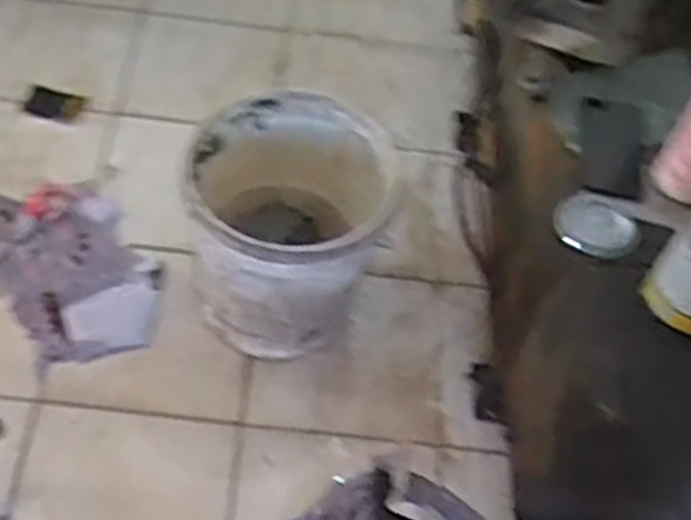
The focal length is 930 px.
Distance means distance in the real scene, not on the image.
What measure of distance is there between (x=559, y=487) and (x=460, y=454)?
16.9cm

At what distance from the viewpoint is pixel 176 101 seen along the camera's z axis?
1.92m

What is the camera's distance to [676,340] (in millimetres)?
1104

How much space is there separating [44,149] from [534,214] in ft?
2.74

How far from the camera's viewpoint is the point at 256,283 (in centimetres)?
125.9

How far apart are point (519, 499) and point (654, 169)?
0.48 m

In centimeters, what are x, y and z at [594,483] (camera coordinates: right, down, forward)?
(32.2, 28.9, 125.0)

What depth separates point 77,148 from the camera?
1.61 meters

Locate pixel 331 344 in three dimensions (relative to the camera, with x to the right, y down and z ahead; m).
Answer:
(-0.023, 0.132, 1.465)

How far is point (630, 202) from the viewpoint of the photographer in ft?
4.03

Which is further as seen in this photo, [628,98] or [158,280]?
[158,280]

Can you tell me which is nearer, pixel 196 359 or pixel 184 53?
pixel 196 359

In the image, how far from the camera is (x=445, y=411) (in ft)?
4.72

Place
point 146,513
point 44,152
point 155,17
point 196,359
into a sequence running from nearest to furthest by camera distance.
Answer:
point 146,513
point 196,359
point 44,152
point 155,17

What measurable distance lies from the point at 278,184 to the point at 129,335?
0.33 metres

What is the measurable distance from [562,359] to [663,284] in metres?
0.15

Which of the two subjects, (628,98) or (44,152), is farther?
(44,152)

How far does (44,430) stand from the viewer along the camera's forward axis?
1.33 metres

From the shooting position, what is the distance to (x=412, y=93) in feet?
6.06

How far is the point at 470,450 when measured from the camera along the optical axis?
1.41 meters

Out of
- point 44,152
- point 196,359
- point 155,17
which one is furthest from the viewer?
point 155,17

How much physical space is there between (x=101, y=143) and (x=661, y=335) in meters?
0.99

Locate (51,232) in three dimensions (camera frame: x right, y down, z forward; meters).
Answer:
(-0.486, -0.046, 1.515)
